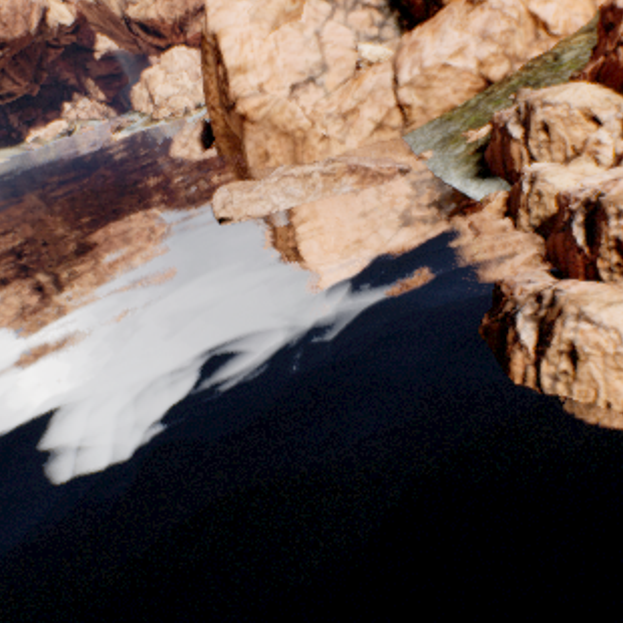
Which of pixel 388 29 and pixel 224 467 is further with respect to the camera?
pixel 388 29

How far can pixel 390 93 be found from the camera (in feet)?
172

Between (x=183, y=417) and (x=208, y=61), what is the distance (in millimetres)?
46583

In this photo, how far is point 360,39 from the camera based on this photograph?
194 ft

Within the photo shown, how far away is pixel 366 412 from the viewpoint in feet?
64.3

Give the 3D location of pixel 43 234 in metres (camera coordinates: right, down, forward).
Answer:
(-23.10, -6.67, 53.50)

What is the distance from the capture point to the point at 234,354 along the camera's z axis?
25066mm

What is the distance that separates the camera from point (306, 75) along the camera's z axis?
2288 inches

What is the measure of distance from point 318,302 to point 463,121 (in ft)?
79.9

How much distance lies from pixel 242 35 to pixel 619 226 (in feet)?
146

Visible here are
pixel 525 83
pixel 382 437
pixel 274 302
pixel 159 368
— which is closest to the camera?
pixel 382 437

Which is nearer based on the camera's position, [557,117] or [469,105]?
[557,117]

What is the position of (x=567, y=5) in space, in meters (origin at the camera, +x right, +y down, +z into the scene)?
(19.90, -24.08, 50.37)

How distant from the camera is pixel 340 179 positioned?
136ft

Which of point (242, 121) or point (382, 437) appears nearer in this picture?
point (382, 437)

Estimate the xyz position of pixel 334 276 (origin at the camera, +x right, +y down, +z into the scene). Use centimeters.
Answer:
(96, -166, 2956)

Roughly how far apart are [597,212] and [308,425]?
1208cm

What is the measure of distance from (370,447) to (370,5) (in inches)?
2087

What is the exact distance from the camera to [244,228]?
40.1 meters

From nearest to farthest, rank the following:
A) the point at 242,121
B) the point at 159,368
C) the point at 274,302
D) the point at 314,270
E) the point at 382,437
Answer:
the point at 382,437, the point at 159,368, the point at 274,302, the point at 314,270, the point at 242,121

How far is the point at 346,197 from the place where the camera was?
4033 centimetres

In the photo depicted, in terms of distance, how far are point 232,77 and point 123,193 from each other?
15530 millimetres

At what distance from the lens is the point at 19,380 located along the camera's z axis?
2778cm
